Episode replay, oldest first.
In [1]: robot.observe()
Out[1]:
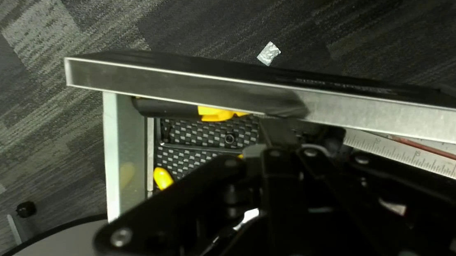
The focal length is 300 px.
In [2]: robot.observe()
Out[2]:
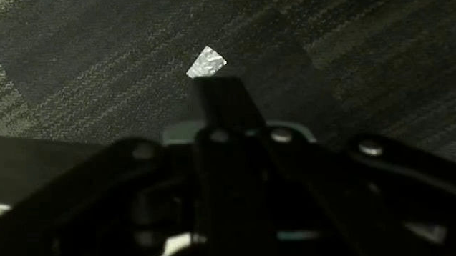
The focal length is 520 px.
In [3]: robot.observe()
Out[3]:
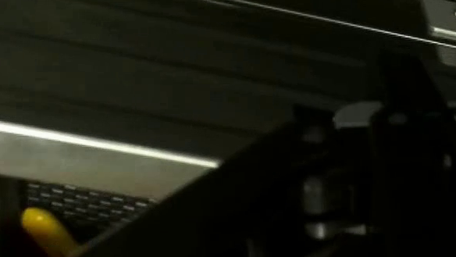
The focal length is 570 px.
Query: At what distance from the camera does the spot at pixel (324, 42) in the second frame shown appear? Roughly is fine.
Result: Approximately 916 mm.
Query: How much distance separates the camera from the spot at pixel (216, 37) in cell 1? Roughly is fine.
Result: Roughly 944 mm from the viewpoint.
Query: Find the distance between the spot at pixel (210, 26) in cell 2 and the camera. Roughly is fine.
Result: Looks like 920 mm.
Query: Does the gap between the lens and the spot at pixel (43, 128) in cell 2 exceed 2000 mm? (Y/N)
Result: N
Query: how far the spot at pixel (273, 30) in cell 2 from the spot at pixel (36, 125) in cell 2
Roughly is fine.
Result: The distance is about 493 mm.
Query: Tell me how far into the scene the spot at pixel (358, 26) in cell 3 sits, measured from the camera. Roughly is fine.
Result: It's about 328 mm away.
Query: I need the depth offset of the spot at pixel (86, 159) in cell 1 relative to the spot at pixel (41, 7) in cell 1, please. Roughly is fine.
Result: 188 mm behind.
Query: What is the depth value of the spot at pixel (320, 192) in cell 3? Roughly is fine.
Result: That's 119 mm.
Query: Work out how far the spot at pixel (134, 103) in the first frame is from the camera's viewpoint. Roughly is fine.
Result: About 209 mm from the camera.
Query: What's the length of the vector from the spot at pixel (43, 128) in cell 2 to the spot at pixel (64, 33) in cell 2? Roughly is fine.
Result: 196 mm or so.
